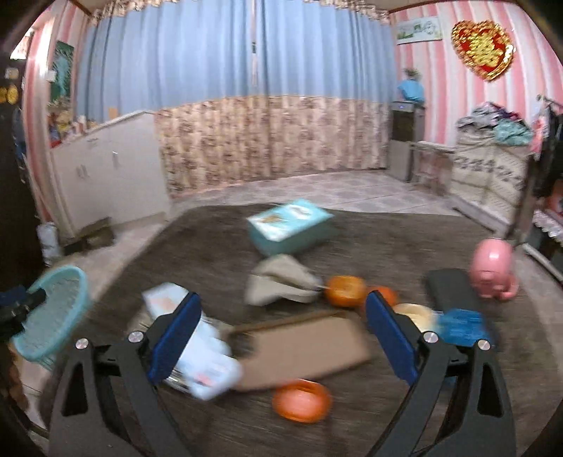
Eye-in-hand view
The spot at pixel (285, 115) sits 2.10 meters from the camera.
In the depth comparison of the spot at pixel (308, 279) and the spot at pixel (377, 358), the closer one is the spot at pixel (377, 358).
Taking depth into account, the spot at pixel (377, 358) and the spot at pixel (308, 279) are 0.12 meters apart.
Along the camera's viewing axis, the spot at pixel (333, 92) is 2.10 meters out.
